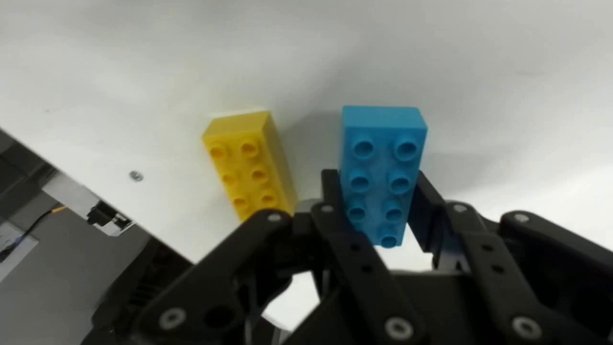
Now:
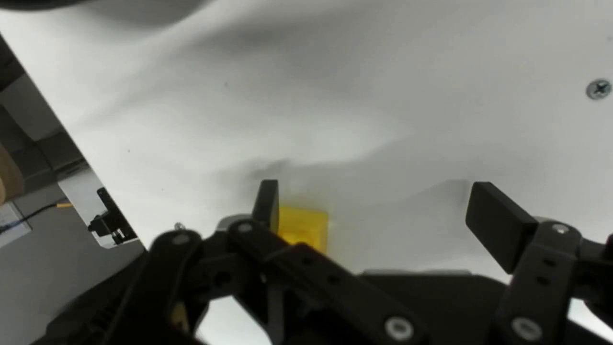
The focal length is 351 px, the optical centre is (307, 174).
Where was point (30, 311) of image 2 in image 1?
[71, 311]
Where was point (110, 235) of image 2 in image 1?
[111, 222]
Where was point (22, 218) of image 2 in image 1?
[24, 233]
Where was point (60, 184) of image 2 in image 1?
[45, 189]
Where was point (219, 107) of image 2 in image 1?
[113, 29]
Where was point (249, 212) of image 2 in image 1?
[194, 136]
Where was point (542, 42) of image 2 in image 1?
out of view
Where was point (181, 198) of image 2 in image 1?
[123, 145]
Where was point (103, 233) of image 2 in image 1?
[104, 222]
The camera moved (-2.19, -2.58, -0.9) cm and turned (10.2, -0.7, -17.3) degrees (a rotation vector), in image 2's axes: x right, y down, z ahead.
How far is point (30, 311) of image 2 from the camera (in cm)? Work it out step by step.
Match in image 1: (71, 311)
Lens distortion: small
With the camera's turn undone = (71, 311) rotated by (-10.2, 0.7, 17.3) degrees = (19, 302)
Shift in x = 19 − 30 = -11 px
Pixels from centre = 19 − 307 = -288 px
Depth = (focal length × move right − pixels from centre × move ahead) / shift = (351 × (-2.19) − (-288) × (-0.9)) / (-11) = (-768.69 − 259.2) / (-11) = -1027.89 / (-11) = 93.4 cm
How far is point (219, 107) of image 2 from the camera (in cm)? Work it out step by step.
Match in image 1: (113, 29)
Lens distortion: small
With the camera's turn undone = (113, 29) rotated by (-10.2, 0.7, 17.3) degrees = (170, 52)
Shift in y = 52 − 107 = -55 px
Pixels from centre = 52 − 174 = -122 px
Depth = (focal length × move down − pixels from centre × move ahead) / shift = (351 × (-2.58) − (-122) × (-0.9)) / (-55) = (-905.58 − 109.8) / (-55) = -1015.38 / (-55) = 18.5 cm
